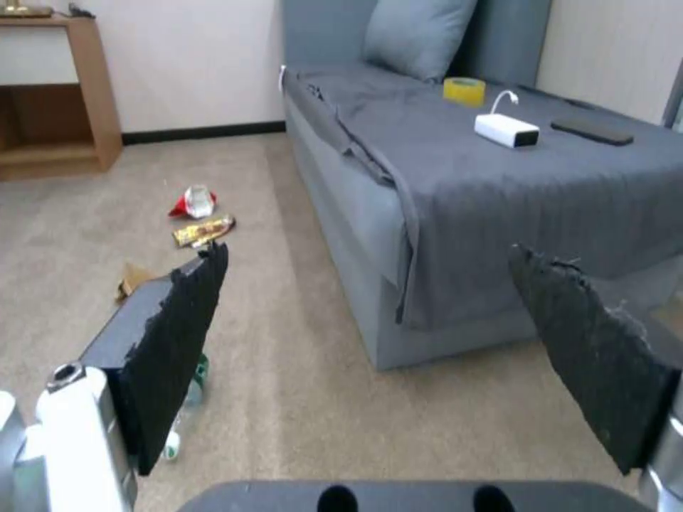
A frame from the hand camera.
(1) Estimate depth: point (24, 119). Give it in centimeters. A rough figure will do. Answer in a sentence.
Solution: From the lens, point (24, 119) is about 156 centimeters away.
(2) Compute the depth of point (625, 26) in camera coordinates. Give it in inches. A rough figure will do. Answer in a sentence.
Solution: Point (625, 26) sits 36 inches from the camera.
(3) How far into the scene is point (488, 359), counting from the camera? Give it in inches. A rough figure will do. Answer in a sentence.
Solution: The depth of point (488, 359) is 29 inches.
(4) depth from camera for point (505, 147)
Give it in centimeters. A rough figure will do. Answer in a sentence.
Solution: From the viewpoint of this photo, point (505, 147) is 70 centimeters away.
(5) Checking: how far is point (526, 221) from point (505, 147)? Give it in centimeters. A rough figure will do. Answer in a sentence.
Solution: Going straight from point (526, 221) to point (505, 147) covers 17 centimeters.
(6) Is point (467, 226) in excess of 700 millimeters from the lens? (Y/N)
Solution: N.
